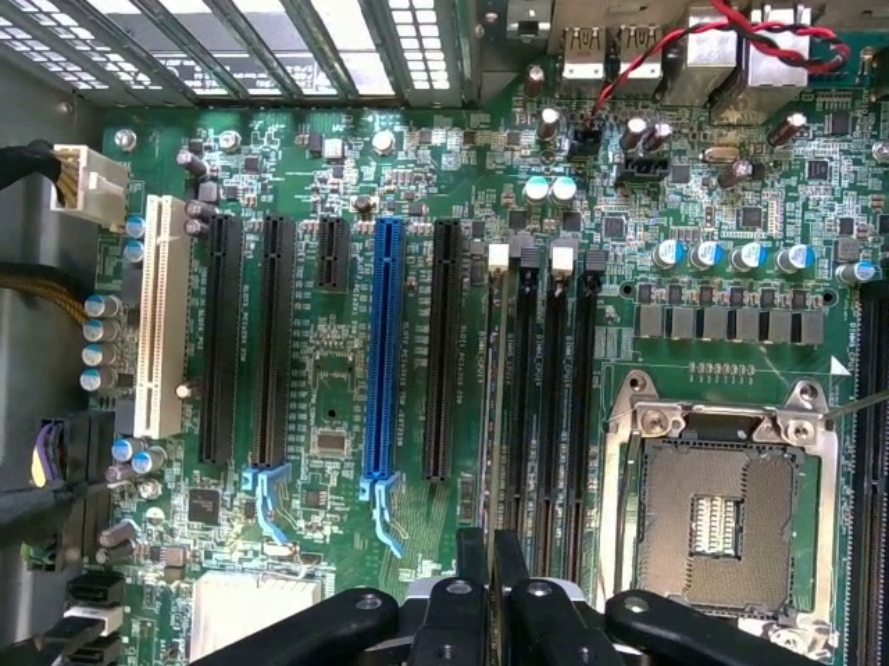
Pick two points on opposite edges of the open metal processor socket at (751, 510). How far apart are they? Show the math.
True size ~ 7.8 cm
Endpoints: (601, 502), (837, 516)
Apparent size = sqrt((837 - 601)**2 + (516 - 502)**2) = 236 px
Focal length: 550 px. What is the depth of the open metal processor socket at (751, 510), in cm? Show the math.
Distance from the camera = focal length * true size / apparent size = 550 * 7.8 / 236 = 18.2 cm
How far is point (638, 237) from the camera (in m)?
0.19
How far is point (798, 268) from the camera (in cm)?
17.8
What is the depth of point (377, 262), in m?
0.19
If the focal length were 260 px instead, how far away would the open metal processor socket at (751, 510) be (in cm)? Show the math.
Distance from the camera = focal length * true size / apparent size = 260 * 7.8 / 236 = 8.6 cm
